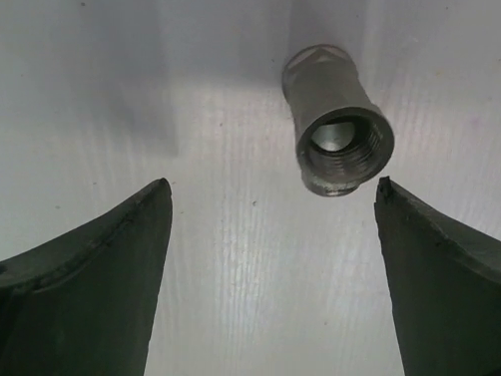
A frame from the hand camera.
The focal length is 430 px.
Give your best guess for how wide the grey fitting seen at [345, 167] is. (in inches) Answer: 0.9 inches.
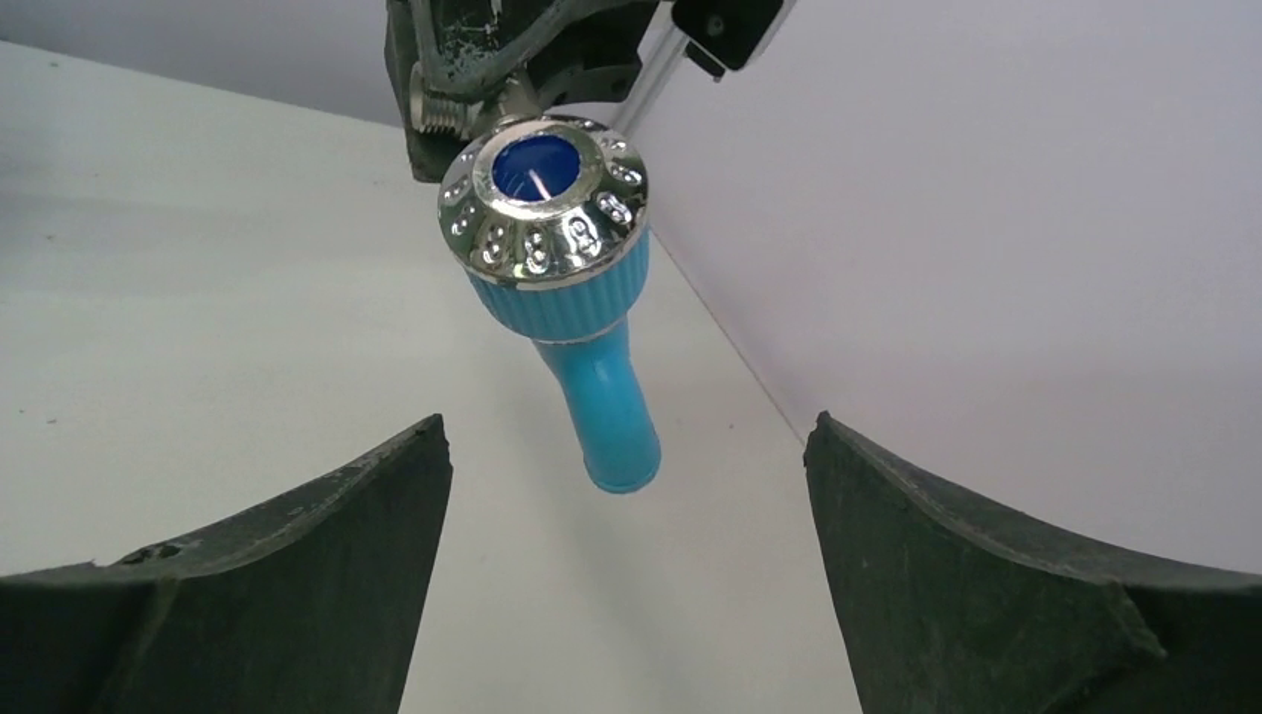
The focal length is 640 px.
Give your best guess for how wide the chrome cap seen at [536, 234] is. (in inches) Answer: 1.4 inches.
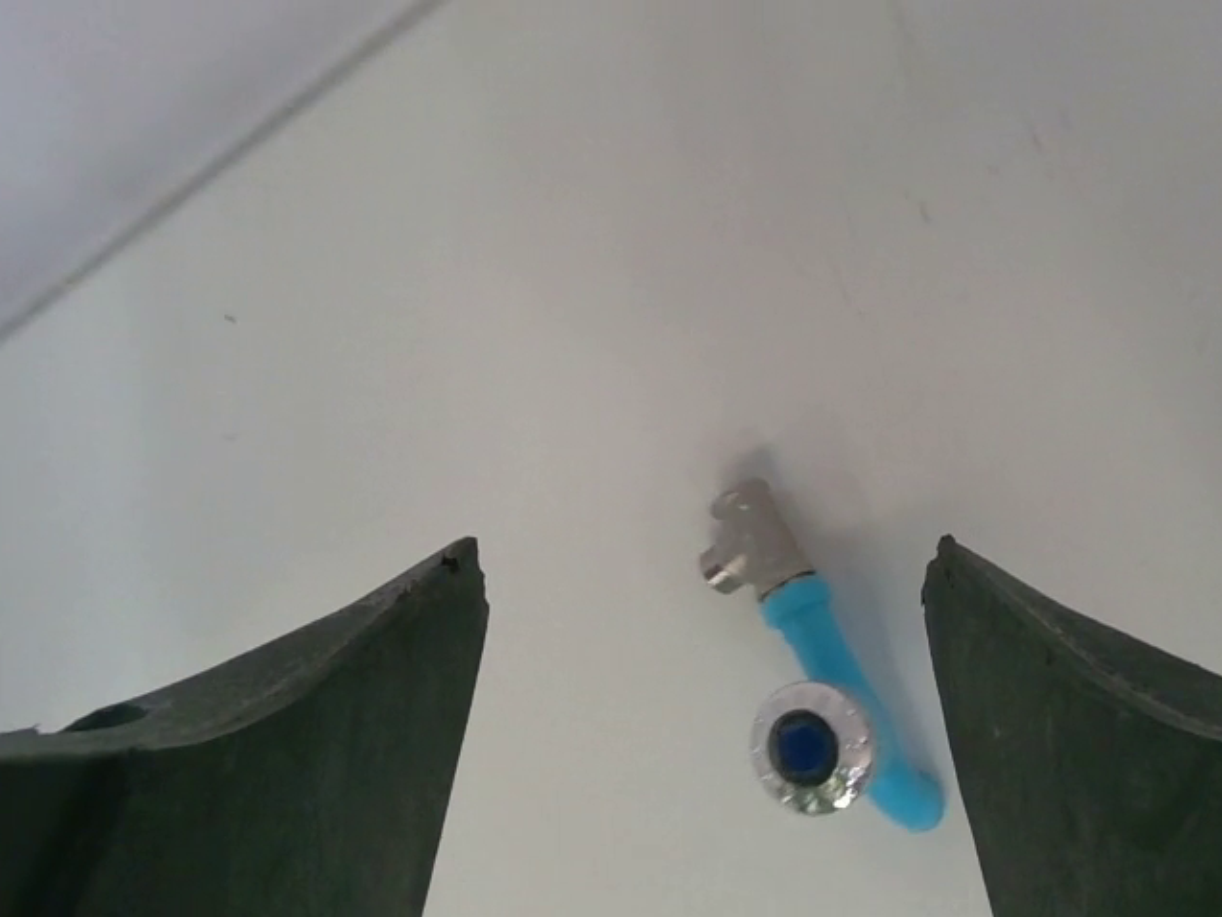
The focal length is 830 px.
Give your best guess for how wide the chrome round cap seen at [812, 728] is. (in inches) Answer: 1.5 inches.
